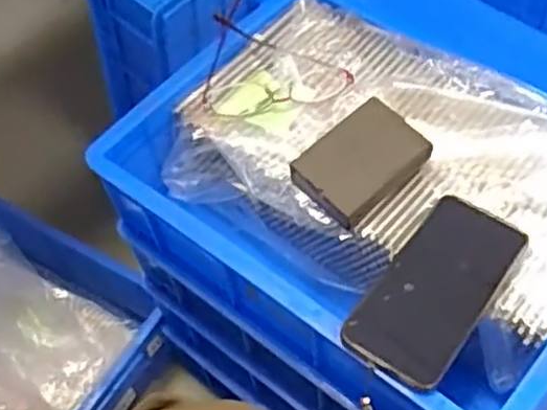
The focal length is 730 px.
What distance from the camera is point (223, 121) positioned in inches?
25.46

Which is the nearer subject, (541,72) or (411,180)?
(411,180)

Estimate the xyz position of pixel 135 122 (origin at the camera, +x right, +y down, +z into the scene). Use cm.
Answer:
(-12.2, -7.2, 65.1)

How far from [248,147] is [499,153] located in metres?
0.213

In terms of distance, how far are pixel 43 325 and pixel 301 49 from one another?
1.448ft

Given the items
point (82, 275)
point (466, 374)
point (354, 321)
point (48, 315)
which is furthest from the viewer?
point (82, 275)

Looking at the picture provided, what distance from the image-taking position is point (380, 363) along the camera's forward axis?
494mm

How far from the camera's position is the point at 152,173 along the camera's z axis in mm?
689

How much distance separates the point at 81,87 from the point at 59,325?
0.446m

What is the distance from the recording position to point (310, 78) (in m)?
0.673

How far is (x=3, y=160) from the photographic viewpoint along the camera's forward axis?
124.2 centimetres

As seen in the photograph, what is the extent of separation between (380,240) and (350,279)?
5.8cm

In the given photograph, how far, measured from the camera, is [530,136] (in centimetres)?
60.2

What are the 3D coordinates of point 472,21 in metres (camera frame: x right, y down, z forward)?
(0.278, -0.257, 1.016)

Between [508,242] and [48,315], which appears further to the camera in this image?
[48,315]

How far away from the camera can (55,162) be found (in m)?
1.237

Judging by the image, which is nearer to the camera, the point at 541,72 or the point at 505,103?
the point at 505,103

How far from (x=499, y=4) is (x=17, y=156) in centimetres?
80.2

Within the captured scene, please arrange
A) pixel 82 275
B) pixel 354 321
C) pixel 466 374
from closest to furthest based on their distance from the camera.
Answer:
pixel 354 321
pixel 466 374
pixel 82 275

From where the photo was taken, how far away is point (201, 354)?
859 mm

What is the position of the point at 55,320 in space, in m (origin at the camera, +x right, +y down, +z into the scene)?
(-0.252, 0.134, 0.851)

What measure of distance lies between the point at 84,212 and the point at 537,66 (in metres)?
0.762

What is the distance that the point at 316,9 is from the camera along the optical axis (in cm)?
71.6
